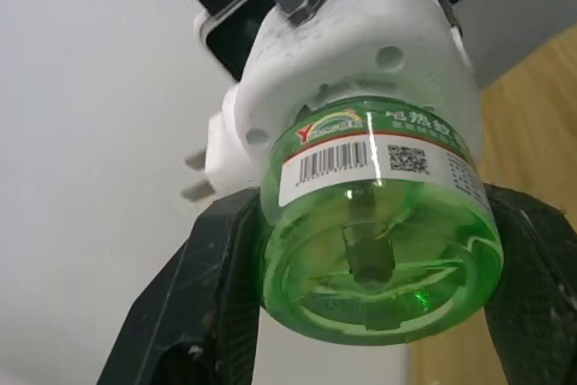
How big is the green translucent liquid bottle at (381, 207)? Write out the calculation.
Actual span ~ 4.4 cm
Opposite edges: (381, 99), (381, 344)
Span in the image = 344 - 99 = 245 px
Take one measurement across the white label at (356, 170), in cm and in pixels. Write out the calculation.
Actual span ~ 3.2 cm
Opposite edges: (283, 169), (477, 172)
Span in the image = sqrt((477 - 283)**2 + (172 - 169)**2) = 194 px
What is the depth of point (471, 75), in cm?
10.5
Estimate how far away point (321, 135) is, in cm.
8.1
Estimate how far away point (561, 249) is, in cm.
6.9
